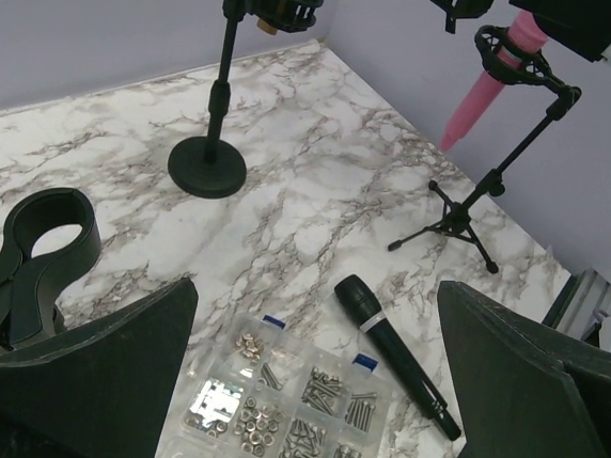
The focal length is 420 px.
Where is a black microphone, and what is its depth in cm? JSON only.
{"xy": [357, 298], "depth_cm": 53.1}
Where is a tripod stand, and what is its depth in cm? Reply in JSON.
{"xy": [534, 72], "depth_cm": 48.6}
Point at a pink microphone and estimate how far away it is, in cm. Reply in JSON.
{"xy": [525, 32], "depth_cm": 45.3}
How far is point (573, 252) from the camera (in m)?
0.80
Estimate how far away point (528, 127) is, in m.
0.76
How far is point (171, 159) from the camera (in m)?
0.58
